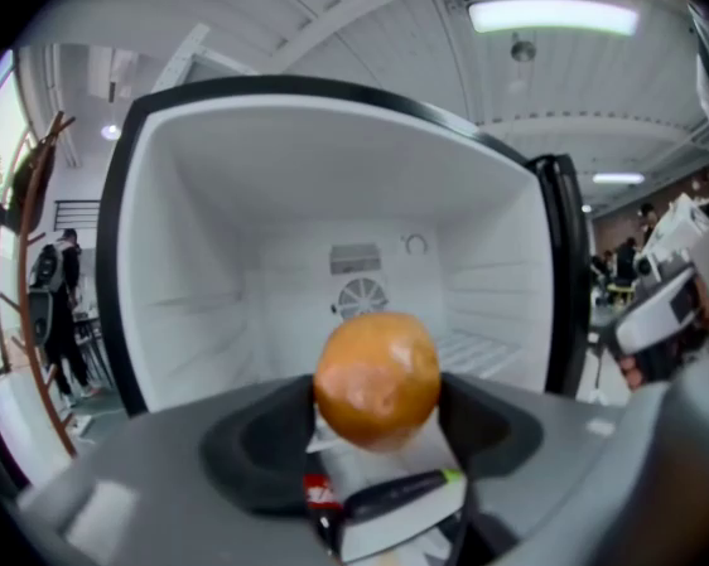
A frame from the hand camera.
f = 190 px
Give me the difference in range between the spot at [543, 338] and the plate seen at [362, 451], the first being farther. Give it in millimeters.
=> no plate in view
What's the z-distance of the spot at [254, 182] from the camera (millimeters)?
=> 151
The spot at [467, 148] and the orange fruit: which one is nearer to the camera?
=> orange fruit
